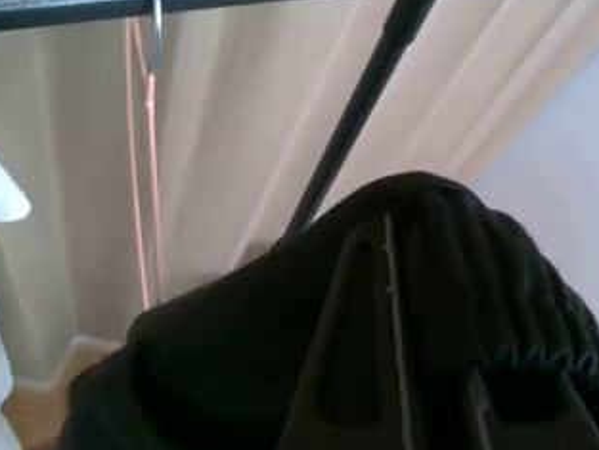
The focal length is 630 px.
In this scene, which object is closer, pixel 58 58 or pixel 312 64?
pixel 58 58

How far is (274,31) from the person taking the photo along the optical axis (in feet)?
2.615

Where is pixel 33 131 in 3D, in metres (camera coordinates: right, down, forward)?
(-0.296, -0.104, 0.745)

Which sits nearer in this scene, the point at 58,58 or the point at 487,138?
the point at 58,58

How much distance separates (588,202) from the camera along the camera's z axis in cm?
145.4

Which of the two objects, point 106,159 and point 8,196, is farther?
point 106,159

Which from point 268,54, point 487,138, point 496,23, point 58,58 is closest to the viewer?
point 58,58

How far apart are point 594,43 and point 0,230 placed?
1.183 meters

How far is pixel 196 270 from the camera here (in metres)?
1.337

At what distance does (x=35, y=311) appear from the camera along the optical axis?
3.454ft

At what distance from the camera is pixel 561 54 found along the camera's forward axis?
4.199ft

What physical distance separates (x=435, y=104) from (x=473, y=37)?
0.179 meters

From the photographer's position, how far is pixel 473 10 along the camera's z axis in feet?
3.094

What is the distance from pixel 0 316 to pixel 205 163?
0.383 metres

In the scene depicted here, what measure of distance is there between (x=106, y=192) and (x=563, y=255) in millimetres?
1156

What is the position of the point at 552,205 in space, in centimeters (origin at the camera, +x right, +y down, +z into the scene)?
(64.8, -5.1, 155.6)

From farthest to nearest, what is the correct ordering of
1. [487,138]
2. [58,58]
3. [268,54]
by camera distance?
[487,138], [268,54], [58,58]

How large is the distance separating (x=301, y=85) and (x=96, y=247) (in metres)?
0.440

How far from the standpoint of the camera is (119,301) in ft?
4.026

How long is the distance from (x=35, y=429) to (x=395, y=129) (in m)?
0.912

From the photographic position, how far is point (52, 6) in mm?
261

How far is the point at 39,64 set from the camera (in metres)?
0.667

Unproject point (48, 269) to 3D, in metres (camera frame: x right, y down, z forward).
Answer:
(-0.388, 0.070, 1.019)
